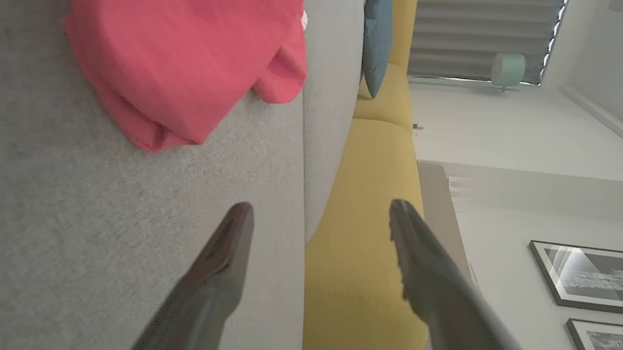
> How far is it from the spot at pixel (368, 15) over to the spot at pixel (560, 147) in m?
1.64 meters.
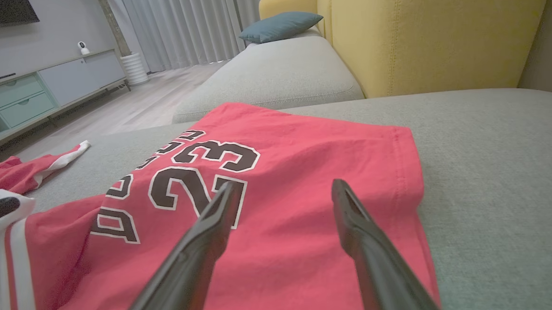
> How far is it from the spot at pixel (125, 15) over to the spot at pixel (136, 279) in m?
4.43 meters.
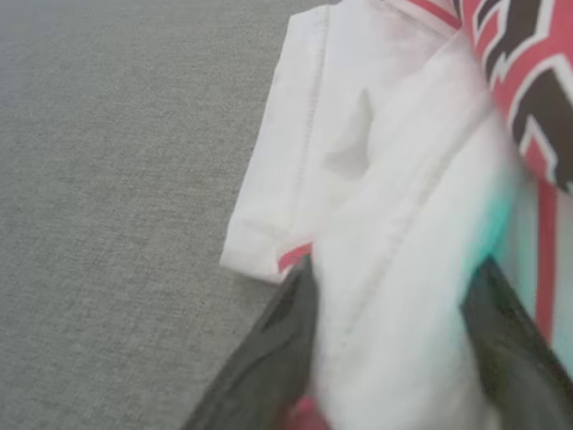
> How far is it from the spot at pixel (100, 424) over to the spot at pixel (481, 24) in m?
0.12 meters.
